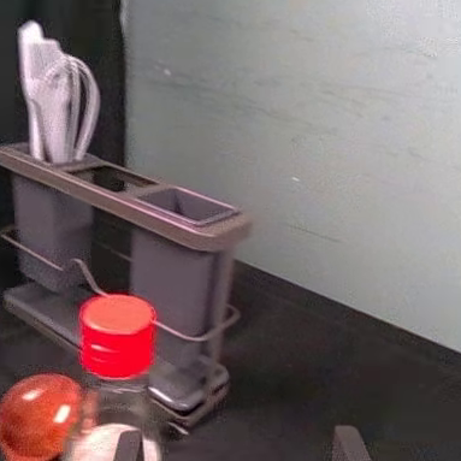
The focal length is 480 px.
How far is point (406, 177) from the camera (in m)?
0.759
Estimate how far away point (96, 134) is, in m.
1.032
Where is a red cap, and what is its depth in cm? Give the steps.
Position in the image: (114, 321)
Endpoints: (117, 295), (117, 378)
Apparent span = 378 - 295 = 83 px
Actual span ≈ 3.3 cm
Depth = focal length · actual span / apparent span = 480 · 3.3 / 83 = 19.1 cm
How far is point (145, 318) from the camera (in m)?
0.184
